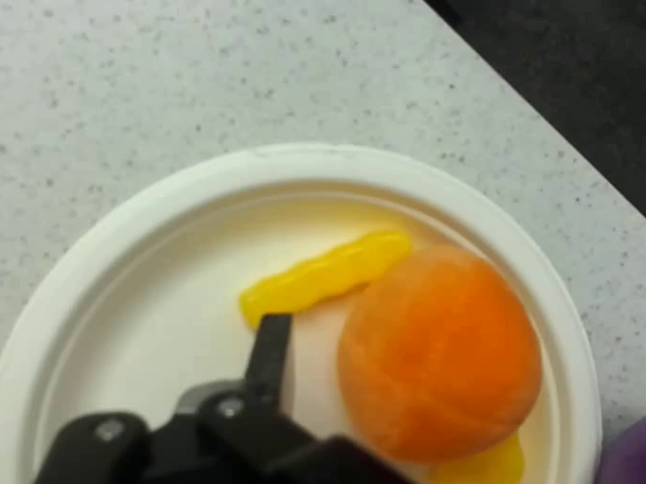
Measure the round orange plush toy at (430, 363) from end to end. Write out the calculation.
Actual span ~ 5.1 cm
Endpoints: (350, 417), (521, 303)
Span in the image = sqrt((521 - 350)**2 + (417 - 303)**2) = 206 px
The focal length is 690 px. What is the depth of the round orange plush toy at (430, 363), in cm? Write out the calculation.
Distance from the camera = focal length * actual span / span in the image = 690 * 5.1 / 206 = 17.1 cm
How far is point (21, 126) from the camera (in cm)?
18.9
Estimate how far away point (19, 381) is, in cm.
17.6
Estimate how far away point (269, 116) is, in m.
0.20
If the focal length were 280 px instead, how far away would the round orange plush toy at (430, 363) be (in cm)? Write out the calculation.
Distance from the camera = focal length * actual span / span in the image = 280 * 5.1 / 206 = 6.9 cm
